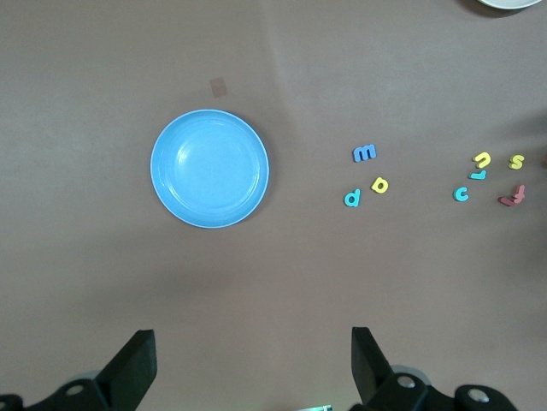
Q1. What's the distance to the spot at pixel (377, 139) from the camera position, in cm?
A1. About 57.2 centimetres from the camera.

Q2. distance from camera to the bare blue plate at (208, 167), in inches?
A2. 22.4 inches from the camera.

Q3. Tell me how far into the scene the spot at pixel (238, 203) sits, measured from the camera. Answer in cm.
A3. Roughly 57.6 centimetres.

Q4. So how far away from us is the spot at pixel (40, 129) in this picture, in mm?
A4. Looks like 557 millimetres.

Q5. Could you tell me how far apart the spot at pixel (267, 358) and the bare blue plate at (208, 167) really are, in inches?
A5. Looks like 15.1 inches.

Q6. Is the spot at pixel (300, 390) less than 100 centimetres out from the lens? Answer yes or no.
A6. Yes.

